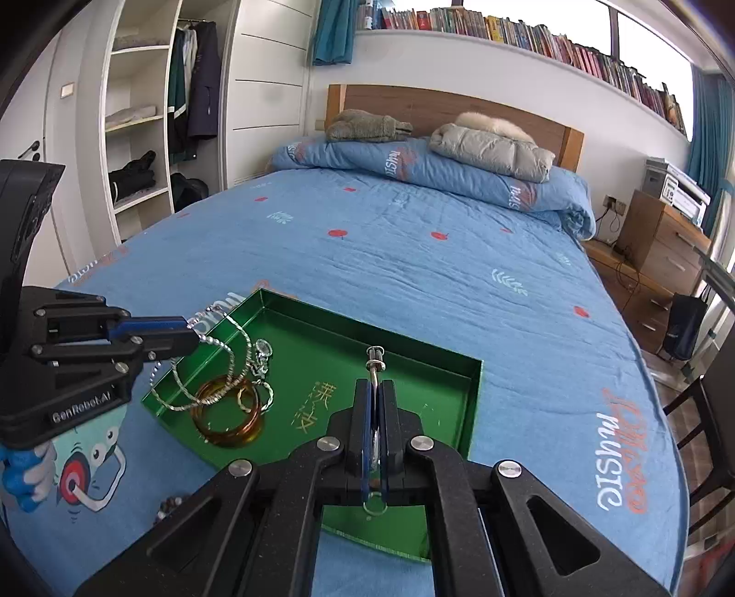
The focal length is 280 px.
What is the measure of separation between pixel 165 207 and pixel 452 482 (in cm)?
155.5

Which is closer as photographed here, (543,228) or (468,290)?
(468,290)

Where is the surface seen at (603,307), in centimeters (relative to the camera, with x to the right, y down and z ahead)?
(56.9, -1.5, 53.3)

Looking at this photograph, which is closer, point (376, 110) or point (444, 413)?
point (444, 413)

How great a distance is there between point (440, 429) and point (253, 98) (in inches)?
68.61

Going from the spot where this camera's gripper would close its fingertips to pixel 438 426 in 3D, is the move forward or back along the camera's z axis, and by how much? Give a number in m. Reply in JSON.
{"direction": "forward", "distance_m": 0.133}

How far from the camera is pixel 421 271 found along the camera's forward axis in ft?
1.703

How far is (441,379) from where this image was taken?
310 mm

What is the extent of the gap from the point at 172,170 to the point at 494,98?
6.088ft

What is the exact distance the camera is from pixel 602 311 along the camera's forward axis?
508 millimetres

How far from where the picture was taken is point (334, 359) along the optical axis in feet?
1.044

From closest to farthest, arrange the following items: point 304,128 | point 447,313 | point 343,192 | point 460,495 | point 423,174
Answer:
point 460,495, point 447,313, point 343,192, point 423,174, point 304,128

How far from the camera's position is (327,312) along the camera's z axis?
1.104 ft

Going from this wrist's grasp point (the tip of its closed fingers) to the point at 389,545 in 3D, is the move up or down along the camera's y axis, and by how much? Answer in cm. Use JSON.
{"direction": "down", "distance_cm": 14.7}

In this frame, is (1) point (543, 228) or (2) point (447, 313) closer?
(2) point (447, 313)

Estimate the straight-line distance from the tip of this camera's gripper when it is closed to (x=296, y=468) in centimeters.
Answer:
6.8

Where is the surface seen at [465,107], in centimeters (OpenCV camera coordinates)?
(50.7, -114.5, 120.7)

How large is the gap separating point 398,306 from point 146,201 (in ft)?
4.913

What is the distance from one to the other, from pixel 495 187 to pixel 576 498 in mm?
1120

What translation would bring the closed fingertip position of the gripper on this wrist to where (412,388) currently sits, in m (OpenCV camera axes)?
(0.040, 0.045, 0.168)

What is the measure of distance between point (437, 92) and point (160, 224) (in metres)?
1.513

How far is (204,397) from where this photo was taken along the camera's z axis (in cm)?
23.9

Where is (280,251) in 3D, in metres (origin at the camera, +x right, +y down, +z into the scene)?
(-0.179, -0.118, 0.515)

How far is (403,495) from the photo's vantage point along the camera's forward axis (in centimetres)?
6.5

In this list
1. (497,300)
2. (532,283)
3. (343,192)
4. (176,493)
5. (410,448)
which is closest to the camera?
(410,448)

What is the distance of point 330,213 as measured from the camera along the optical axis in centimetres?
71.8

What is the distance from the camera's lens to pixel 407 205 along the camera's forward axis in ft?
2.819
